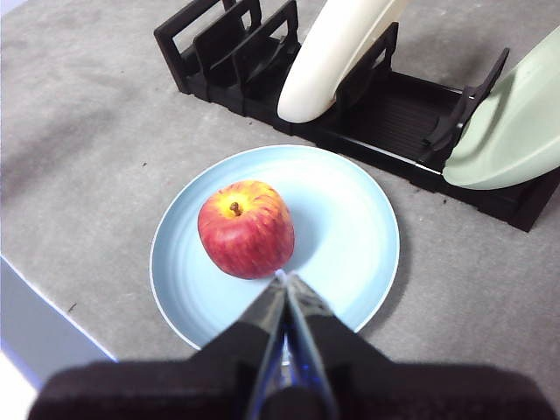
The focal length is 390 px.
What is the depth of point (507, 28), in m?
0.463
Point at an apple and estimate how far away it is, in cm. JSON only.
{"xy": [246, 227], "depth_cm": 27.0}
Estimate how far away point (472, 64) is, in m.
0.437
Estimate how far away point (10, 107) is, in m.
0.516
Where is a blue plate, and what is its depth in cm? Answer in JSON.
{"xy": [345, 255], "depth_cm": 32.3}
